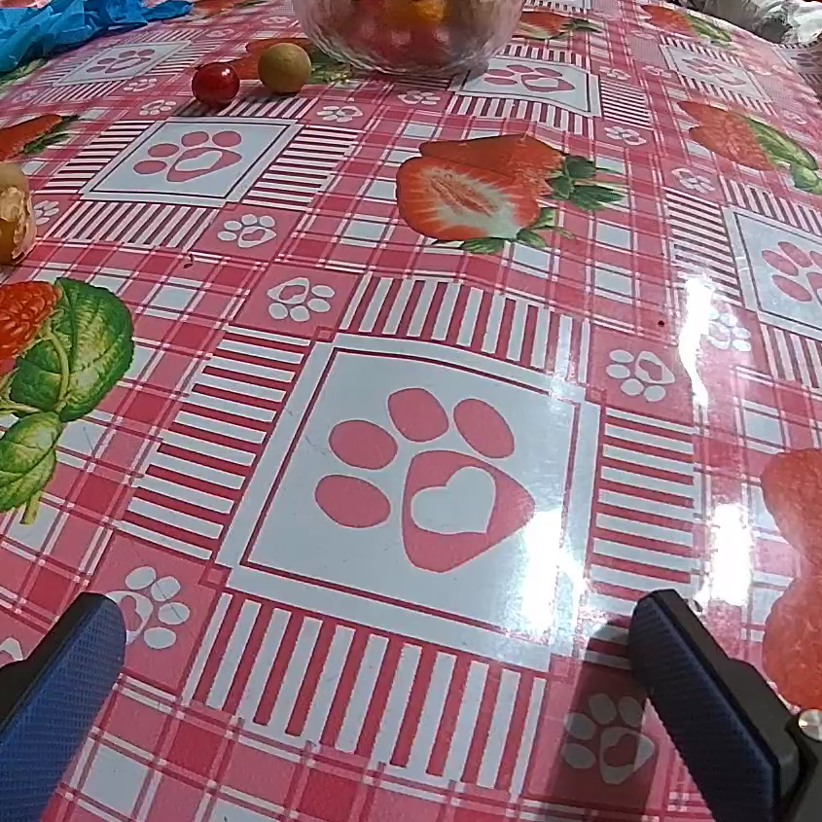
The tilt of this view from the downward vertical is 37 deg.
